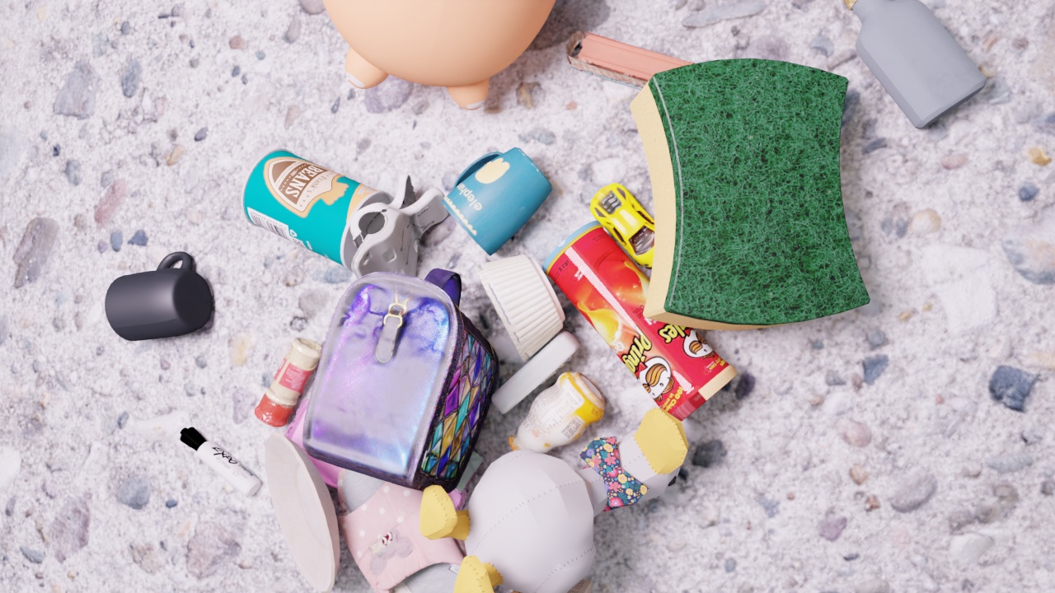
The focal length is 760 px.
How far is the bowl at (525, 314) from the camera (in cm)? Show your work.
Opposite edges: (487, 262), (534, 354)
Actual size ≈ 11.2 cm
Size in pixels = √((534 - 487)² + (354 - 262)²) = 103 px
Depth = focal length × actual size / size in pixels = 760 × 11.2 / 103 = 82.6 cm
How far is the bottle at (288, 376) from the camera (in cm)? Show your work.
Opposite edges: (310, 340), (267, 424)
Actual size ≈ 11.5 cm
Size in pixels = √((310 - 267)² + (424 - 340)²) = 94 px
Depth = focal length × actual size / size in pixels = 760 × 11.5 / 94 = 93.0 cm
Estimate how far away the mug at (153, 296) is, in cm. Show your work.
Opposite edges: (110, 326), (207, 281)
Actual size ≈ 13.5 cm
Size in pixels = √((207 - 110)² + (326 - 281)²) = 107 px
Depth = focal length × actual size / size in pixels = 760 × 13.5 / 107 = 95.9 cm
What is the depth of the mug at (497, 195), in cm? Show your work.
Opposite edges: (461, 226), (533, 161)
Actual size ≈ 10.8 cm
Size in pixels = √((533 - 461)² + (226 - 161)²) = 97 px
Depth = focal length × actual size / size in pixels = 760 × 10.8 / 97 = 84.6 cm
